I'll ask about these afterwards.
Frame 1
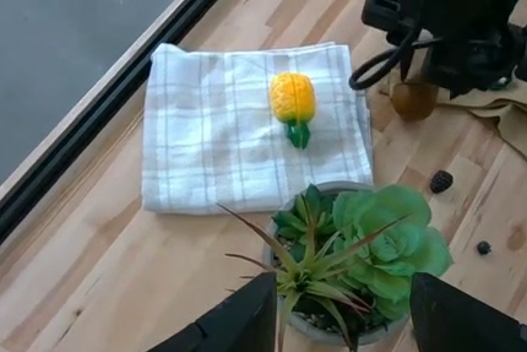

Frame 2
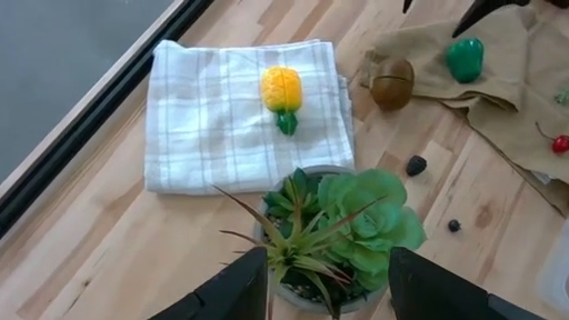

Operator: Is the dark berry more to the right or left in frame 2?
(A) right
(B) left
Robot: (A)
